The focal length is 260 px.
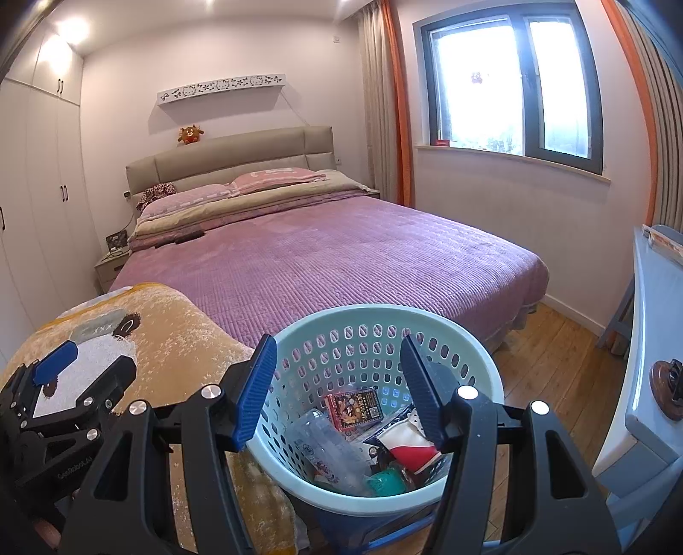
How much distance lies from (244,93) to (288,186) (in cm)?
115.2

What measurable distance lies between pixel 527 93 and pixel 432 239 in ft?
4.375

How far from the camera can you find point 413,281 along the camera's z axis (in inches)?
29.42

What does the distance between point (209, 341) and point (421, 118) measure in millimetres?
2327

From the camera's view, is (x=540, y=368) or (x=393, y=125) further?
(x=393, y=125)

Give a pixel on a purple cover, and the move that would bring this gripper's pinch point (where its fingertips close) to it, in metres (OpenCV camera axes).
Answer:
[342,256], offset (0.003, -0.111, 0.803)

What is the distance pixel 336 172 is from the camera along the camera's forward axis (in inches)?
81.57

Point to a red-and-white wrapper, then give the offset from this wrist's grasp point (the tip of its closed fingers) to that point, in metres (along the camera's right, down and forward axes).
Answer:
[406,440], offset (0.077, 0.160, 0.137)

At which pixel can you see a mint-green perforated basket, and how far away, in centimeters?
[384, 312], 34.8 centimeters

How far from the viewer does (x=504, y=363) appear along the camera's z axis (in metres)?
1.017

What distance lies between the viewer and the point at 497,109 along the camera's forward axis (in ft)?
4.388

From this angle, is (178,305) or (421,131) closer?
(178,305)

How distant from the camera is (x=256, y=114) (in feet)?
6.447

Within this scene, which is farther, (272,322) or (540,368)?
(540,368)

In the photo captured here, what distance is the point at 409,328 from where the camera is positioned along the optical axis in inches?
13.47

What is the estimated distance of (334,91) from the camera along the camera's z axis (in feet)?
7.136

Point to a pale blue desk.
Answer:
(658, 342)

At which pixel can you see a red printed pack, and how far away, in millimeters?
(354, 406), 355 millimeters

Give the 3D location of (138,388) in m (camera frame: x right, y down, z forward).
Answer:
(-0.215, 0.118, 0.199)

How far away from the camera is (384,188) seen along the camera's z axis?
7.893 ft

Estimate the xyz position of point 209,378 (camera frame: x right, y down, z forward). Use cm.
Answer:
(-13.1, 10.1, 22.6)

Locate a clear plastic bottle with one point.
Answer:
(329,444)

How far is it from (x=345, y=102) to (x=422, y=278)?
2.362m
